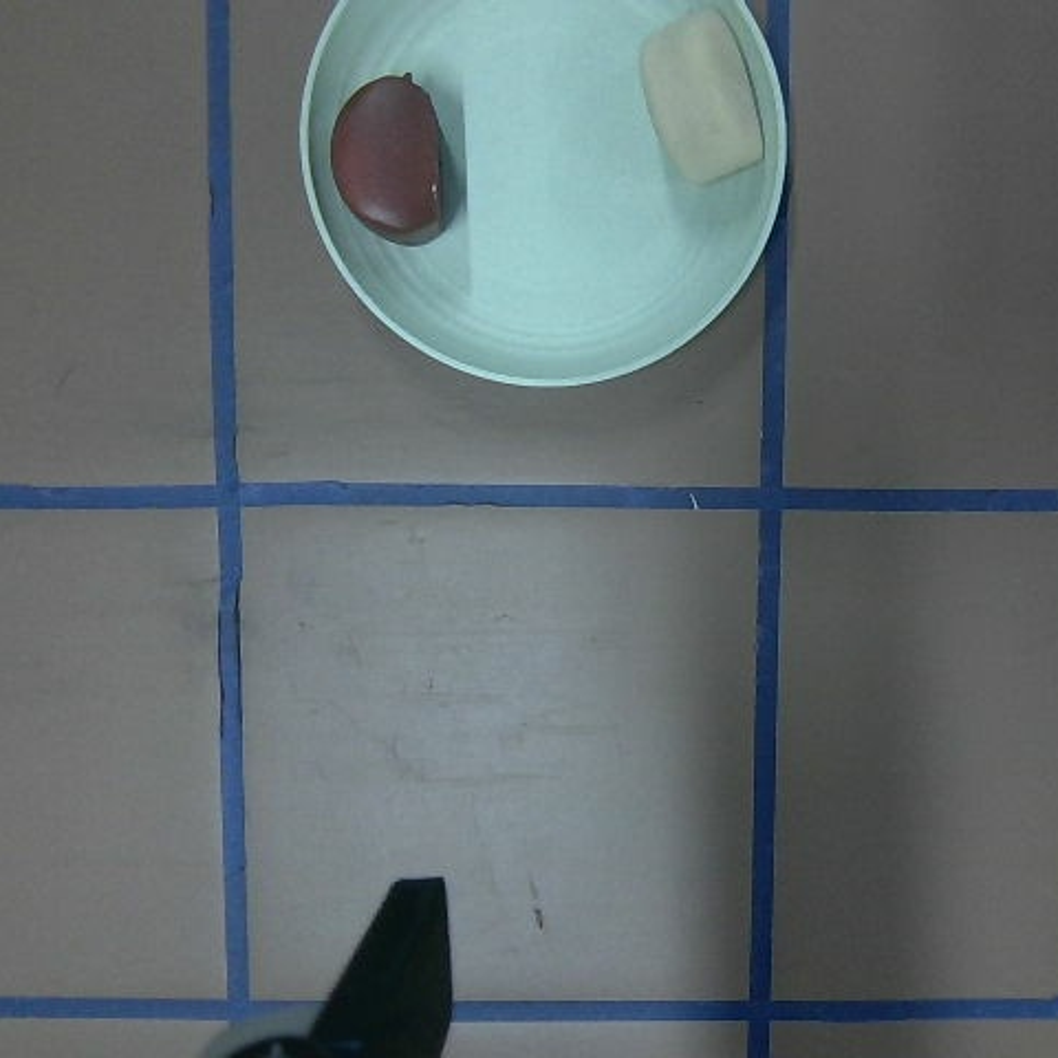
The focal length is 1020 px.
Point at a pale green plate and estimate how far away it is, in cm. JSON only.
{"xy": [576, 263], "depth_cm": 44.0}
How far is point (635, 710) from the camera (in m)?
0.459
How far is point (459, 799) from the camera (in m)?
0.460
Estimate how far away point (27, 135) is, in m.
0.432
